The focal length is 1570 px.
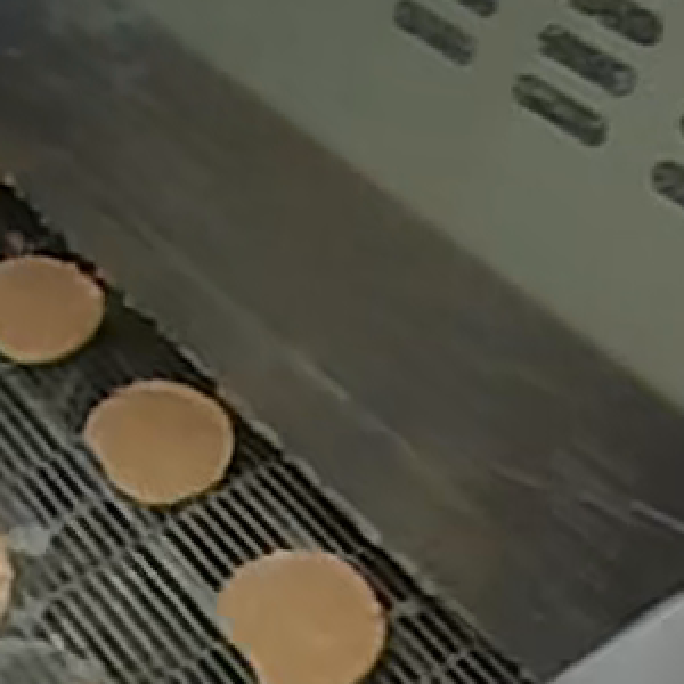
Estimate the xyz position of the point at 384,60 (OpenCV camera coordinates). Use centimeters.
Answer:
(1.5, -10.0, 55.6)

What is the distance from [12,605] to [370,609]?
0.506 ft

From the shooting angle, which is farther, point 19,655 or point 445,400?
point 19,655

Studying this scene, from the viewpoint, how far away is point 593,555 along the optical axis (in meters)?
0.55

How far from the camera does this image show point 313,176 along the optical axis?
585 millimetres

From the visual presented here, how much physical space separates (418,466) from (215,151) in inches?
5.93

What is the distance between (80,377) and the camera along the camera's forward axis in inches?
31.84

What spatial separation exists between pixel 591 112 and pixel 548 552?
0.523 feet

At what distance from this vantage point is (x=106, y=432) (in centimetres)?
74.7

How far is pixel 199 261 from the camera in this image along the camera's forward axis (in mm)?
685

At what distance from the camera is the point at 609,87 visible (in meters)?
0.50

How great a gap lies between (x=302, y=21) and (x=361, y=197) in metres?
0.07

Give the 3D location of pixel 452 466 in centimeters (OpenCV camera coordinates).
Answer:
(4.0, 4.5, 59.5)

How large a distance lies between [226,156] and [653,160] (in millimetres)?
205

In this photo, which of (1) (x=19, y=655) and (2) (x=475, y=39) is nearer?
(2) (x=475, y=39)

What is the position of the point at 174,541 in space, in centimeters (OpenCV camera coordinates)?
(-7.6, 8.9, 71.8)

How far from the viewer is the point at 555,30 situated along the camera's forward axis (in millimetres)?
512

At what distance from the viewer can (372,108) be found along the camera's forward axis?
55.1cm

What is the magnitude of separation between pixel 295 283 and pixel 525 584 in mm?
148

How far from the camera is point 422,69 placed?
0.55m
